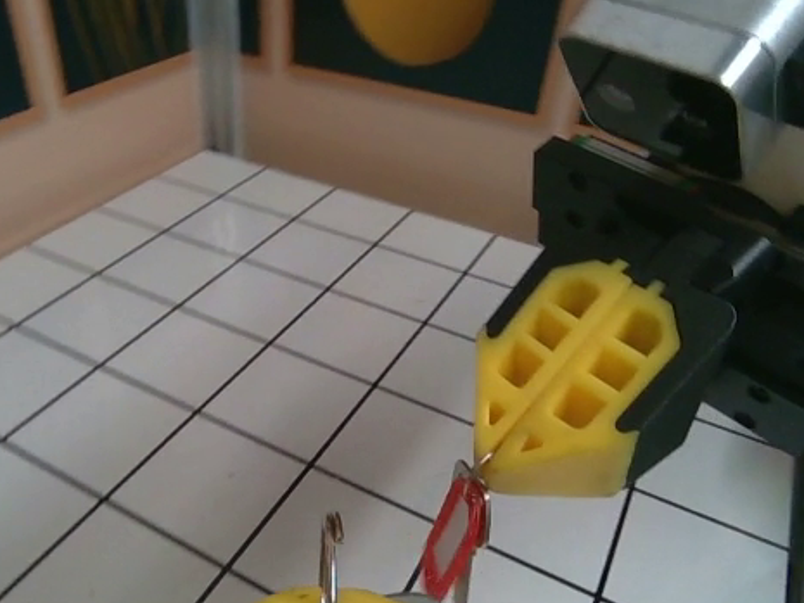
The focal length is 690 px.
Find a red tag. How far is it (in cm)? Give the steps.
Pixel: (457, 536)
Edges: (435, 525), (481, 544)
Apparent size = √((481 - 435)² + (544 - 525)²) = 50 px
True size ≈ 1.4 cm
Distance from the camera = focal length · true size / apparent size = 690 · 1.4 / 50 = 19.3 cm
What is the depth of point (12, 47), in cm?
64.3
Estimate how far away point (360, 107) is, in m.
0.817
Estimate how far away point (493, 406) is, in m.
0.185
